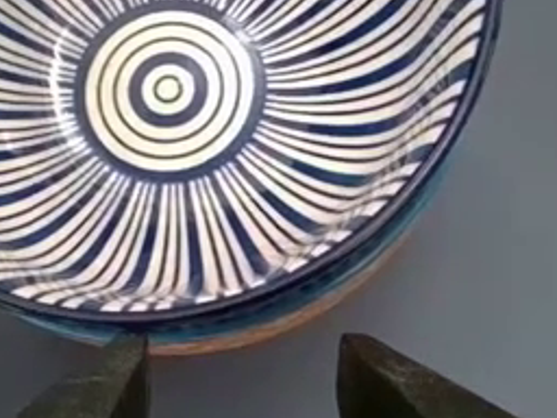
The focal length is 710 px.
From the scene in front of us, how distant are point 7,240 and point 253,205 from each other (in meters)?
0.055

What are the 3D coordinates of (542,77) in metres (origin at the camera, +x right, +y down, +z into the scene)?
(0.069, -0.035, 0.199)

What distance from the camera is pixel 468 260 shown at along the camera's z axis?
0.597 ft

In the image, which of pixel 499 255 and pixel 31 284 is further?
pixel 499 255

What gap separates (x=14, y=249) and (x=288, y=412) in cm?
7.6

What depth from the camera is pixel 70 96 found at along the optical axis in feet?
0.537

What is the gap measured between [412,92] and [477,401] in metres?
0.080

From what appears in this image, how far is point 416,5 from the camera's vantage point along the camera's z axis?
146 mm

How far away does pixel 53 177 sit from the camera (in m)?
0.156

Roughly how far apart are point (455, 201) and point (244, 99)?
6.2 centimetres

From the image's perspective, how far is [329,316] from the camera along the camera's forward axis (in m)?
0.179

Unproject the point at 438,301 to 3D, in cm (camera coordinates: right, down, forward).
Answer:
(3.8, 2.3, 17.9)

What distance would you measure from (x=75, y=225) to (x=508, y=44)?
12.8 centimetres

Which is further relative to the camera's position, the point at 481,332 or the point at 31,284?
the point at 481,332

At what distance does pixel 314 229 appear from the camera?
15.6 centimetres

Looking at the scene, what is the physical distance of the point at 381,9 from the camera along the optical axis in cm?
15.3

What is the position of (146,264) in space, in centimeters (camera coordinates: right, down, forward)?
(-3.0, 1.2, 15.5)

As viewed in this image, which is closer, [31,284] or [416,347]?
[31,284]

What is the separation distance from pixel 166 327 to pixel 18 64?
82 mm

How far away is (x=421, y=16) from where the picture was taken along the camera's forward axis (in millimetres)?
145

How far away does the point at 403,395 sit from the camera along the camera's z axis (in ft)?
0.270
